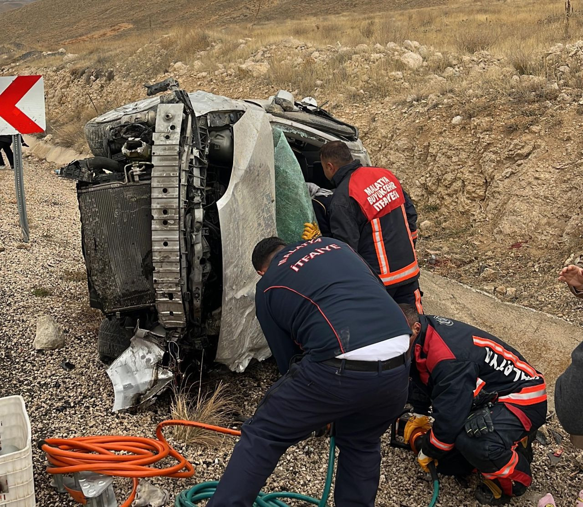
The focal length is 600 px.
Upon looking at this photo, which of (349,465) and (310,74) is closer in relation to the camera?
(349,465)

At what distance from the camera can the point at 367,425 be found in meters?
2.85

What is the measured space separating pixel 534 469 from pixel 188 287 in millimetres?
2373

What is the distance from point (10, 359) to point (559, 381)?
3535 millimetres

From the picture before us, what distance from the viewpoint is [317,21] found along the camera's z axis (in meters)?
22.2

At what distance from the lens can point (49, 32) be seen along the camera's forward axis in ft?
155

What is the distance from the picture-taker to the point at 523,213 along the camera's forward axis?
23.5 feet

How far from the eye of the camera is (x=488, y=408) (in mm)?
3354

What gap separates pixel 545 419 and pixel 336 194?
6.54 feet

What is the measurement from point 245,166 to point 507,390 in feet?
6.72

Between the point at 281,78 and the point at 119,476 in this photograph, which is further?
the point at 281,78

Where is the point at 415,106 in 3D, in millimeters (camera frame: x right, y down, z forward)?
(1964, -2325, 9531)

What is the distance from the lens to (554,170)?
7.17m

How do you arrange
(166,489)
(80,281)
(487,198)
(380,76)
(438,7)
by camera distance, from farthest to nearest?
(438,7) > (380,76) > (487,198) > (80,281) > (166,489)

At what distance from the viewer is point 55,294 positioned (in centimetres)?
528

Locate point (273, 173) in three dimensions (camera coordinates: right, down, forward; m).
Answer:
(-0.12, -0.55, 4.12)

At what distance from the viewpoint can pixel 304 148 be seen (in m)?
5.31

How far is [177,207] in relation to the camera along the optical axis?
3.55m

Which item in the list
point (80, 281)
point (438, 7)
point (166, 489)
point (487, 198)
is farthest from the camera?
point (438, 7)

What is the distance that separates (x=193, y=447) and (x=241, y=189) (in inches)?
62.9

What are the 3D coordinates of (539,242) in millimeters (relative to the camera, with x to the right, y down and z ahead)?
(2846, -123, 6898)

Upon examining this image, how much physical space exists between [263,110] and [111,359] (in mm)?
2124

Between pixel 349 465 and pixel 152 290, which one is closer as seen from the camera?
pixel 349 465
